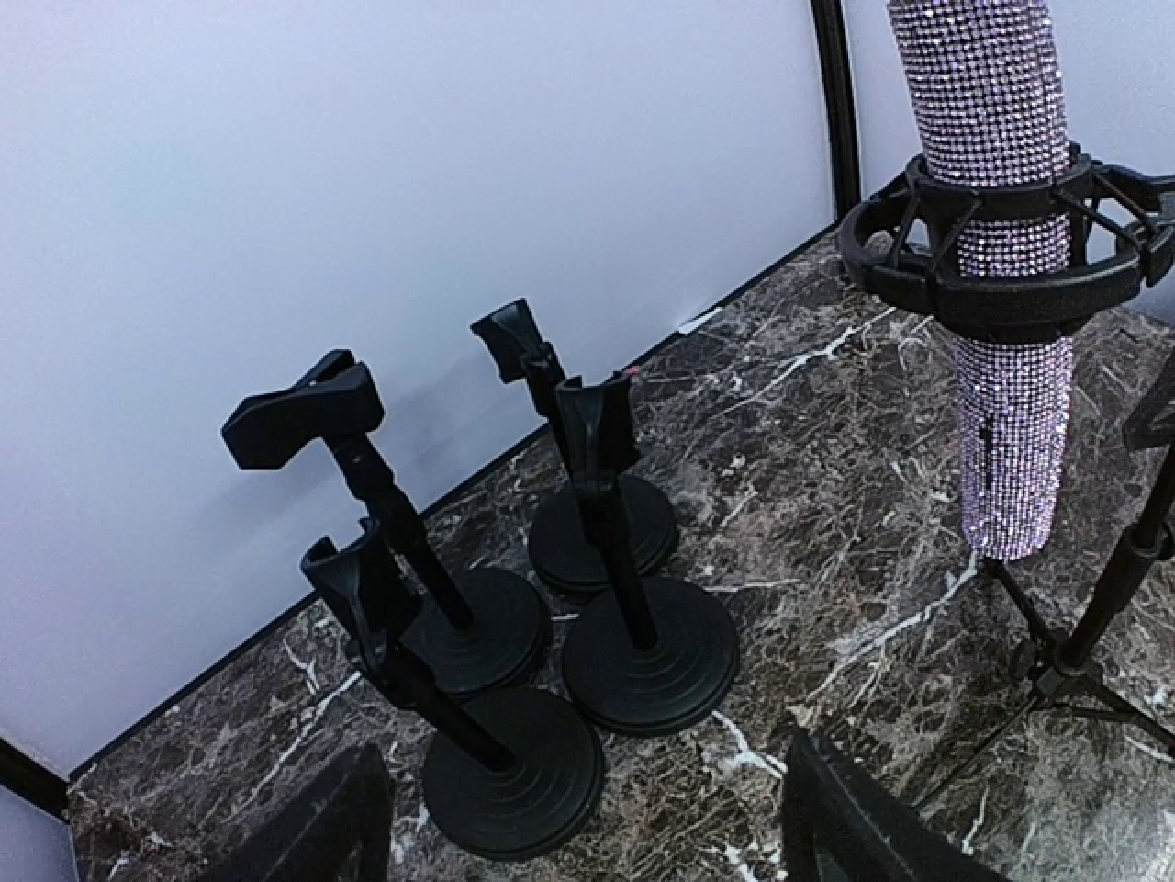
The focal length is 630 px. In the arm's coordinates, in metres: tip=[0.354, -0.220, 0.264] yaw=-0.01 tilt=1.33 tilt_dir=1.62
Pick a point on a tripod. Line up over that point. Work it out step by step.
Tripod: pixel (1054, 660)
Going straight down, the gripper lands: below the picture
Error right in the picture ≈ 0.201 m
Error up in the picture ≈ 0.085 m
Picture right, in the arm's axes = (cos(yaw), sin(yaw)) = (cos(-0.01), sin(-0.01)) = (1.000, -0.010)
Picture up, in the arm's axes = (-sin(yaw), cos(yaw)) = (0.010, 1.000)
Move = error right * picture right + error up * picture up = 0.201 * (1.000, -0.010) + 0.085 * (0.010, 1.000) = (0.202, 0.083) m
Target = tip + move = (0.354, -0.220) + (0.202, 0.083) = (0.556, -0.137) m
Length of the move = sqrt(0.202^2 + 0.083^2) = 0.218 m
Lined up before the move (within 0.02 m)? 0.218 >= 0.02, so no
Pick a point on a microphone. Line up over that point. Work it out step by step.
Microphone: pixel (977, 56)
Going straight down, the gripper lands: below the picture
Error right in the picture ≈ 0.111 m
Error up in the picture ≈ 0.093 m
Picture right, in the arm's axes = (cos(yaw), sin(yaw)) = (cos(-0.01), sin(-0.01)) = (1.000, -0.010)
Picture up, in the arm's axes = (-sin(yaw), cos(yaw)) = (0.010, 1.000)
Move = error right * picture right + error up * picture up = 0.111 * (1.000, -0.010) + 0.093 * (0.010, 1.000) = (0.112, 0.092) m
Target = tip + move = (0.354, -0.220) + (0.112, 0.092) = (0.466, -0.128) m
Length of the move = sqrt(0.112^2 + 0.092^2) = 0.145 m
Lined up before the move (within 0.02 m)? 0.145 >= 0.02, so no
